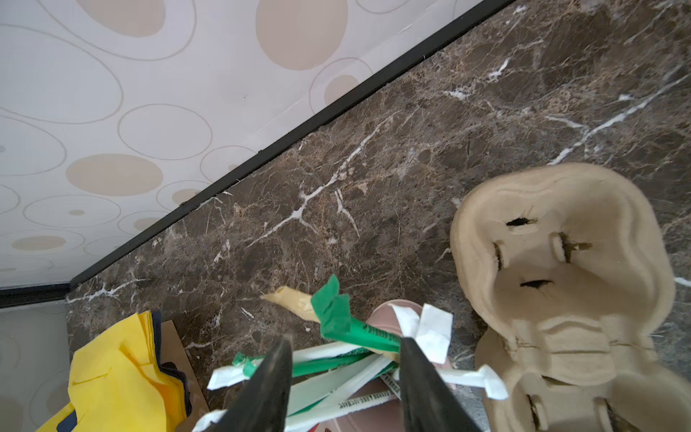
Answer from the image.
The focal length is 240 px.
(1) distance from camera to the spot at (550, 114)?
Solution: approximately 260 mm
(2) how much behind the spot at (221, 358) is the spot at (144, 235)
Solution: approximately 121 mm
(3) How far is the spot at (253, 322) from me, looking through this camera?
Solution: approximately 360 mm
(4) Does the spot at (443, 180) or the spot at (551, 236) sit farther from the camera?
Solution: the spot at (443, 180)
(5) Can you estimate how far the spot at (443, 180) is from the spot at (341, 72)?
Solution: approximately 202 mm
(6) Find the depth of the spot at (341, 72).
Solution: approximately 344 mm
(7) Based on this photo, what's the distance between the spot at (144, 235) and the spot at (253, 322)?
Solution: approximately 324 mm
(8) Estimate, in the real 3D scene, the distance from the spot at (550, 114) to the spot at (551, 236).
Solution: approximately 151 mm
